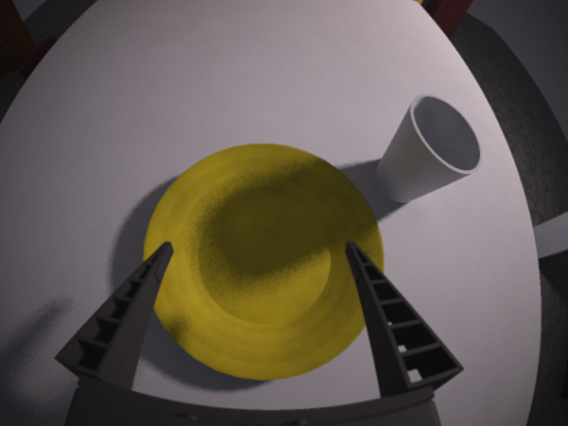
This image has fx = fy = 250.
(1) What translation, sideways and vertical only, points the jaws at the cup?
Solution: right 12.6 cm and up 3.4 cm
(2) how far left or right do the fingers have to go to be in line with the spot at pixel 45,129
Solution: left 32.7 cm
(3) from the fingertips, is the plate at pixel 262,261 under 3.5 cm away
Reply YES or NO.
Solution: NO
(4) Need the vertical delta between the gripper's pointing axis and the spot at pixel 45,129 in tool coordinates.
Solution: up 6.1 cm
(5) Along the line the hand is pointing, how far ahead of the fingertips does the spot at pixel 45,129 lie?
Solution: 15.8 cm
